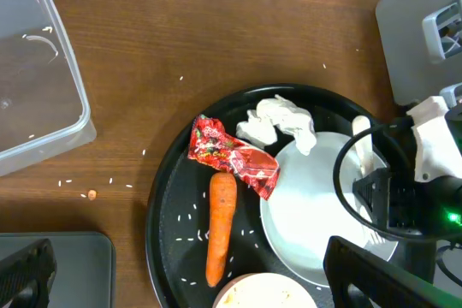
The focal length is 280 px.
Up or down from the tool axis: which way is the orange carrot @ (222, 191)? Down.
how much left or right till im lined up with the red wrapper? Right 32 millimetres.
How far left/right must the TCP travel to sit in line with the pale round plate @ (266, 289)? Right 81 millimetres.
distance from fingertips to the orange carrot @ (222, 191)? Roughly 223 millimetres.
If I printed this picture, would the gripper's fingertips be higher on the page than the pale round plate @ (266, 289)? Yes.
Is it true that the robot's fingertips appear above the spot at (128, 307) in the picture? Yes.
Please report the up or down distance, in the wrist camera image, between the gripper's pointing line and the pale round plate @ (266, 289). Down 193 millimetres.
